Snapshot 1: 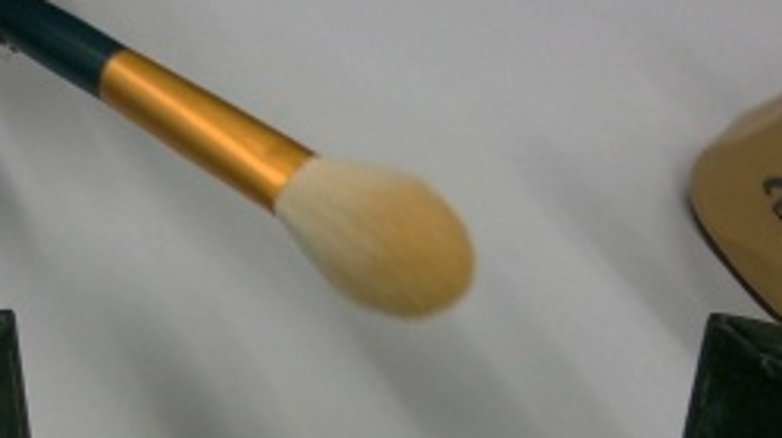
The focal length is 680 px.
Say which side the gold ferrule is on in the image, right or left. left
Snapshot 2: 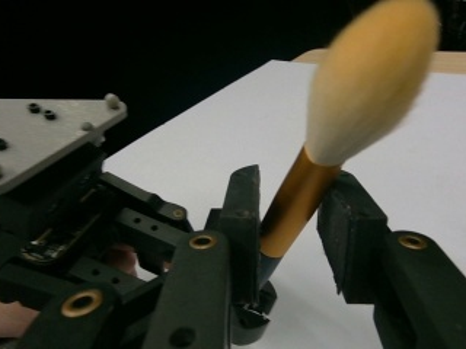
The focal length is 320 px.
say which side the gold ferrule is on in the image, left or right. right
